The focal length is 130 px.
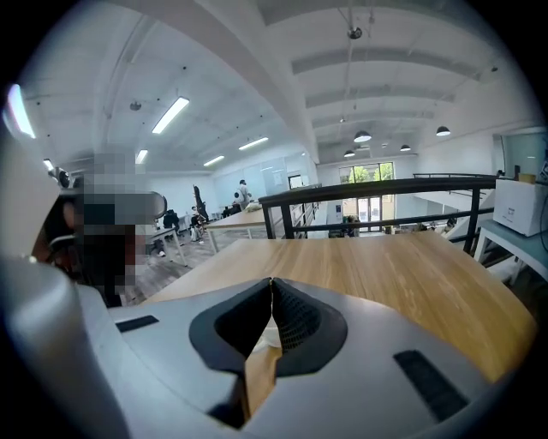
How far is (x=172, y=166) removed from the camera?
4.563 meters

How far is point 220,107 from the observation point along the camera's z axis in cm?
288.0

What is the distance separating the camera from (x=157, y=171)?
4023 mm

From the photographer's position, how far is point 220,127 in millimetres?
3908

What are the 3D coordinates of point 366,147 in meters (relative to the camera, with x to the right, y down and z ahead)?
(4.233, -3.173, 4.799)

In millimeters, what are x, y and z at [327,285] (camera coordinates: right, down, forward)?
(160, 205, 346)

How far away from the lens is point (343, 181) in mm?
5594

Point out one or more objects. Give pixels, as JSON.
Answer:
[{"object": "cup", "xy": [266, 339]}]

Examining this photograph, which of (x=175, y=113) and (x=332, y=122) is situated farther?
(x=332, y=122)

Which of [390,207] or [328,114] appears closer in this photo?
[328,114]

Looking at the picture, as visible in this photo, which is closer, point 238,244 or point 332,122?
point 238,244

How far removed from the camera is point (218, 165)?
19.158 feet

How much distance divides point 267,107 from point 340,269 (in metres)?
4.703

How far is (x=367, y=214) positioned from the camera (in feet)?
19.812

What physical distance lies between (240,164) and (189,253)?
446.1cm

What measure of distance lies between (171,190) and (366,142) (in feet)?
29.526

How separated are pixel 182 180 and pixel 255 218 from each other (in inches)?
225.34

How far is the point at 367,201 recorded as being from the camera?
593.4cm
